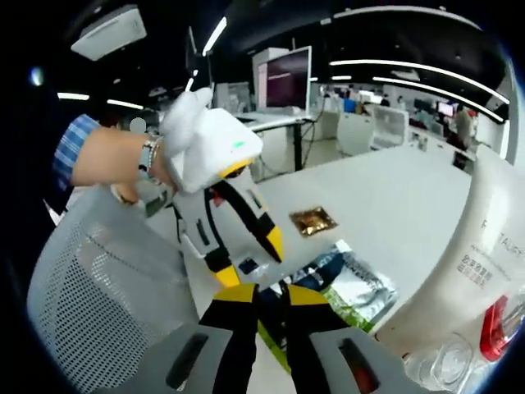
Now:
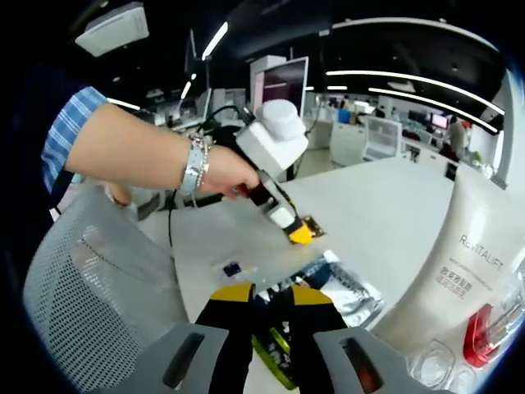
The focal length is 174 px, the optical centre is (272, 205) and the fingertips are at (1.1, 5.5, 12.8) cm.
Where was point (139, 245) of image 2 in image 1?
[148, 241]
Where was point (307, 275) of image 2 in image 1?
[319, 266]
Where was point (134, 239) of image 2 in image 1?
[142, 235]
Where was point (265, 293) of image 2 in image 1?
[277, 286]
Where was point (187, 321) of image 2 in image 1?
[197, 315]
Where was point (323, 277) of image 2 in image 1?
[336, 267]
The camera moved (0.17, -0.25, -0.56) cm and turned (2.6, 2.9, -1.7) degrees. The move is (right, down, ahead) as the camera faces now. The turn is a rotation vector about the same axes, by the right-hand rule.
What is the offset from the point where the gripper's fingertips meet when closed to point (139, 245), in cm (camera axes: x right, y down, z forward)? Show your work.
Match in image 1: (148, 241)
Lens distortion: too large to triangulate
Depth by eye: about 19.4 cm
Right of the camera: about -19.3 cm
Down from the camera: about 5.7 cm
Offset = (right, down, depth) - fingertips = (-19.3, 5.7, 19.4) - (1.1, 5.5, 12.8) = (-20.4, 0.2, 6.6) cm
Between the fingers? no
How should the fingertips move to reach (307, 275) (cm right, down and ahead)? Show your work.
Match in image 1: (319, 266)
Lens distortion: small
Without the rotation = (319, 266) rotated by (-2.6, -2.9, 1.7) degrees = (308, 275)
Disparity in x = 308 - 307 = 1 px, too small to triangulate
Depth by eye: about 21.1 cm
Right of the camera: about 4.5 cm
Down from the camera: about 9.1 cm
Offset = (right, down, depth) - fingertips = (4.5, 9.1, 21.1) - (1.1, 5.5, 12.8) = (3.4, 3.6, 8.3) cm
Between the fingers? no
